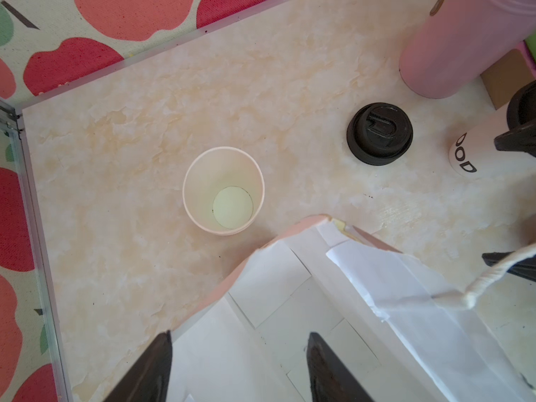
offset from gripper axis to the pink cylindrical straw holder at (455,48): 271 millimetres right, 121 millimetres up
the pink cylindrical straw holder at (455,48) forward distance from tips along the gripper's axis: 286 millimetres
